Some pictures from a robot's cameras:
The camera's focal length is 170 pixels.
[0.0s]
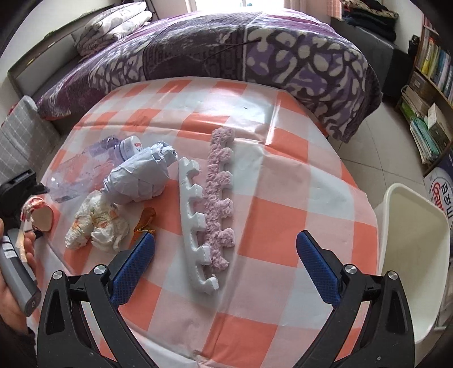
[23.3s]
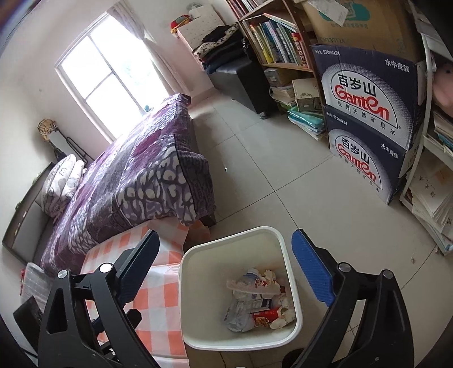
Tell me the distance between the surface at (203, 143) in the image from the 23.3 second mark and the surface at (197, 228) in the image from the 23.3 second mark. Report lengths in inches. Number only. 31.7
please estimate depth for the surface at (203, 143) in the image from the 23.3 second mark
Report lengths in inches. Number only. 50.9
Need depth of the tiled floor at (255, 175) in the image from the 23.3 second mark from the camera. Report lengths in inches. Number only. 32.3
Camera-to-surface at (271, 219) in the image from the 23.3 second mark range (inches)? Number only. 24.8
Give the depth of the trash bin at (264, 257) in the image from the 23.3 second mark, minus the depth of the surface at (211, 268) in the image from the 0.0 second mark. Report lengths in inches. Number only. 9.9
